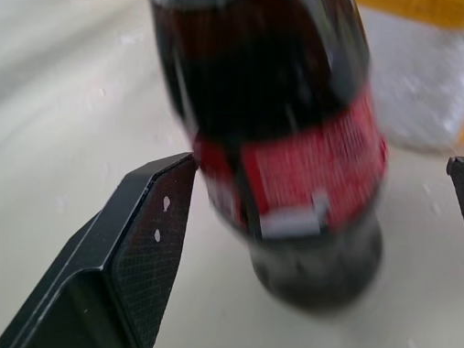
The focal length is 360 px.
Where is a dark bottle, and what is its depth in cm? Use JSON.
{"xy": [309, 134], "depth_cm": 8.3}
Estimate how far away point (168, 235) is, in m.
0.079
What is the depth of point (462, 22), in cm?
12.1
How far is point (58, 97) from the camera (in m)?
0.309
